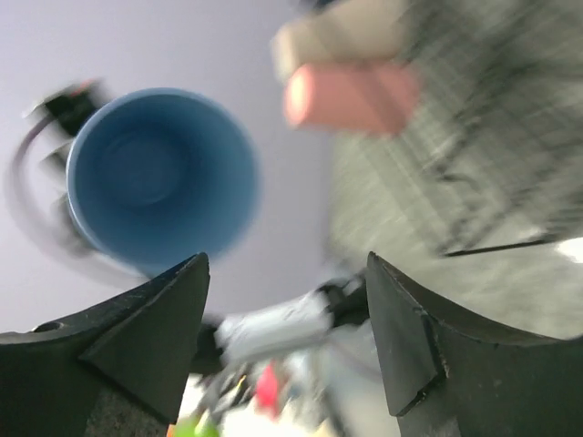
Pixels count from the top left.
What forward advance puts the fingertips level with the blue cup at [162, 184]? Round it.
About 7 centimeters.
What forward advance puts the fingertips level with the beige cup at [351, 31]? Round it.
About 31 centimeters.
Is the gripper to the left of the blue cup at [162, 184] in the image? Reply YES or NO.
NO.
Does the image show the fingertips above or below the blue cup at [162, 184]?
Below.
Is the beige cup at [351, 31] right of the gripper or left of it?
Right.
